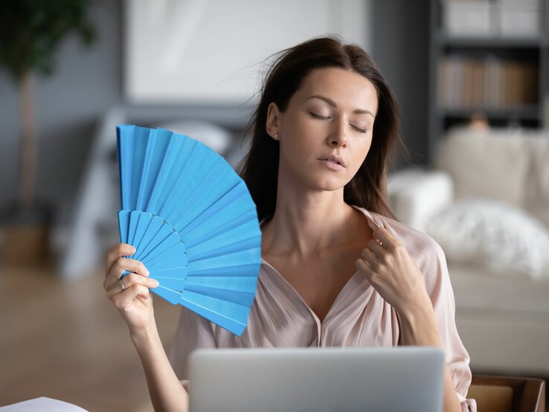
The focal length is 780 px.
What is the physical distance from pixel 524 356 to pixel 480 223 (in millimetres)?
525

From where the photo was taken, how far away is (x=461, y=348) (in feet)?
4.08

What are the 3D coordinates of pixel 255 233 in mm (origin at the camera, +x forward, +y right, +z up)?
(1174, -28, -41)

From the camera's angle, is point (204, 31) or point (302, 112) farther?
point (204, 31)

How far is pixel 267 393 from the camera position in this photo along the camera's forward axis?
883 mm

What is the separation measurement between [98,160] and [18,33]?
1173 millimetres

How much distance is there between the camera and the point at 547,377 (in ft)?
9.98

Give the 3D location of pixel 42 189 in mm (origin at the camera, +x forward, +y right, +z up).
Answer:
(6160, -1826, 132)

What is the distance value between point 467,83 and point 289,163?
168 inches

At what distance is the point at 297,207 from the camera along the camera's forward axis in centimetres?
136

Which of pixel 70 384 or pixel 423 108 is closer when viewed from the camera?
pixel 70 384

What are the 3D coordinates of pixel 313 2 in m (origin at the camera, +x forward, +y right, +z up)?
(5.69, 0.28, 1.48)

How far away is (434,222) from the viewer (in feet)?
10.2

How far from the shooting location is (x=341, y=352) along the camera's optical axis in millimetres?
866

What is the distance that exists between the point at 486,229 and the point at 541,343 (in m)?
0.47

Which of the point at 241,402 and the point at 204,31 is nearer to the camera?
the point at 241,402

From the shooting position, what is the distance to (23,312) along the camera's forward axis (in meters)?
4.16

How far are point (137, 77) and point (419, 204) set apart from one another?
130 inches

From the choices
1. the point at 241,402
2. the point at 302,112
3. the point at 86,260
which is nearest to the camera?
the point at 241,402

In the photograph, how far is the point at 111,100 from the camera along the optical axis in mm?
5996

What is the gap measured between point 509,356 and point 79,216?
312 centimetres

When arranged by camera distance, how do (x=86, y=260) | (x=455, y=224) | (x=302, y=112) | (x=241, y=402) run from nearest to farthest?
(x=241, y=402) < (x=302, y=112) < (x=455, y=224) < (x=86, y=260)

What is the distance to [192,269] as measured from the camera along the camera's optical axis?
3.74 feet
